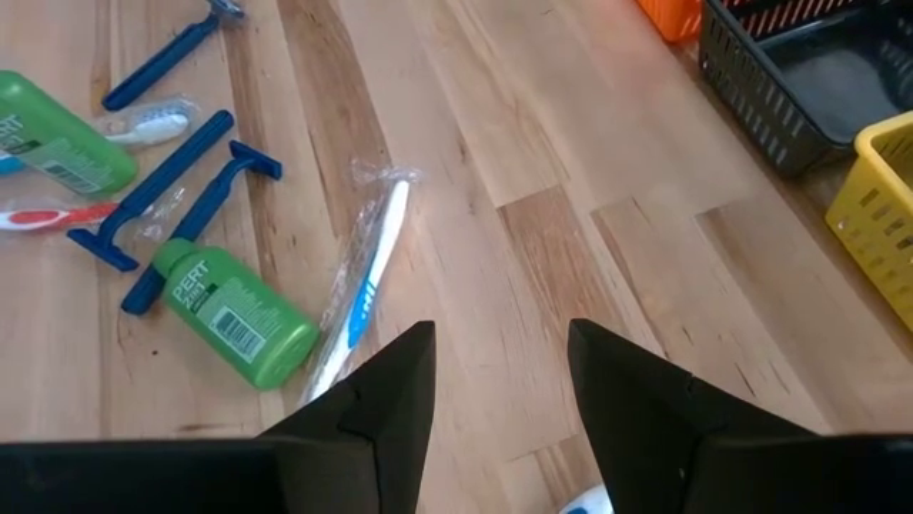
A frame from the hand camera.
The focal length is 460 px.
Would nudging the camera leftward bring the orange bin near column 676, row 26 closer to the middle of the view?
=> no
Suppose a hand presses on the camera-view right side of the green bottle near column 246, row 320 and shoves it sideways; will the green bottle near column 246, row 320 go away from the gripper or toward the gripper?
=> away from the gripper
